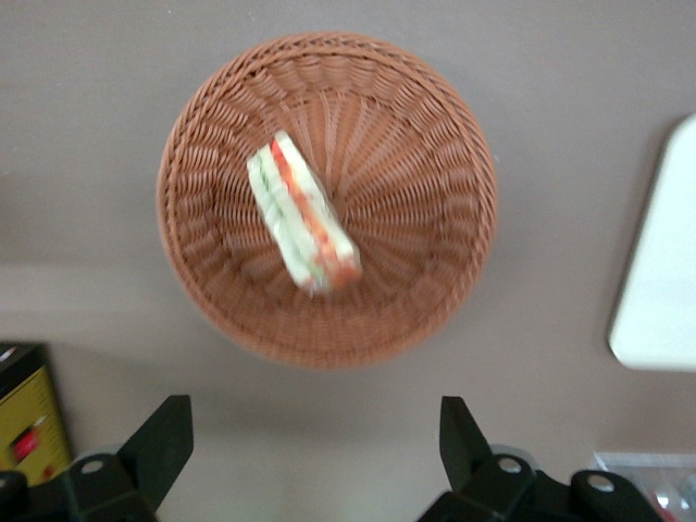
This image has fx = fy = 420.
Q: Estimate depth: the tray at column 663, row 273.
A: ~44.1 cm
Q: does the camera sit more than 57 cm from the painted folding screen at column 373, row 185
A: I don't see the painted folding screen anywhere in the frame.
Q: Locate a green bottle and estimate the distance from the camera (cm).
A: The camera can't see the green bottle from here.
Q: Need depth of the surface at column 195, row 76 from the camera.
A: ~37.8 cm
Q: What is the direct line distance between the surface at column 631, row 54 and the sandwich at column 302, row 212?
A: ~32.8 cm
